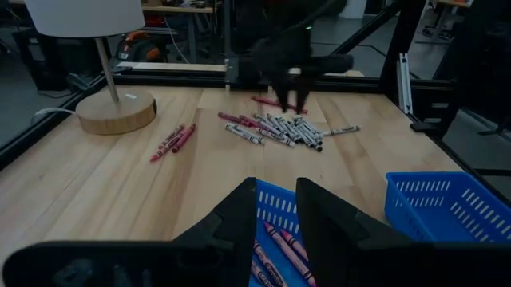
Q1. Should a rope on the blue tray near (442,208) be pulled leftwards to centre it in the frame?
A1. Yes

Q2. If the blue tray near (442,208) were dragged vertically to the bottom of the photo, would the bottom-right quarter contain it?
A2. Yes

